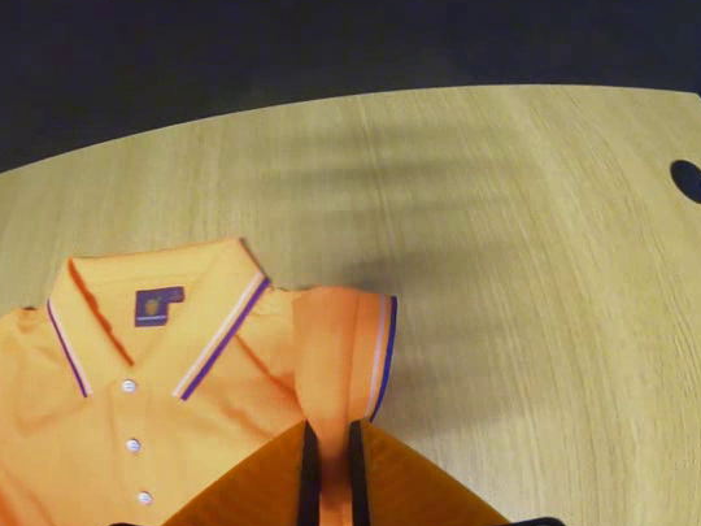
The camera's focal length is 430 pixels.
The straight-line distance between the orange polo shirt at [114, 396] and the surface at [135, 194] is 7.5 in.
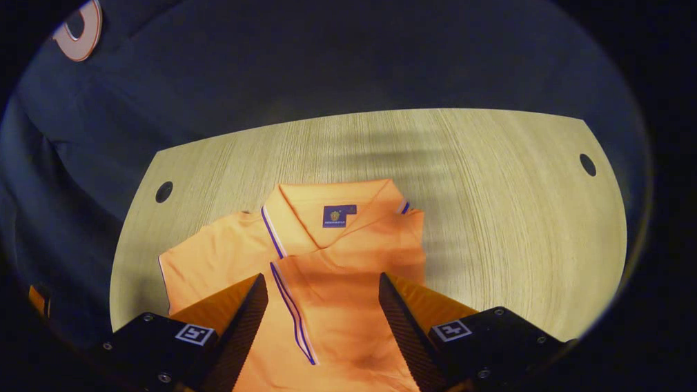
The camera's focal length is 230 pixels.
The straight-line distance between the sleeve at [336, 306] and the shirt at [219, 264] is 6.2 in.
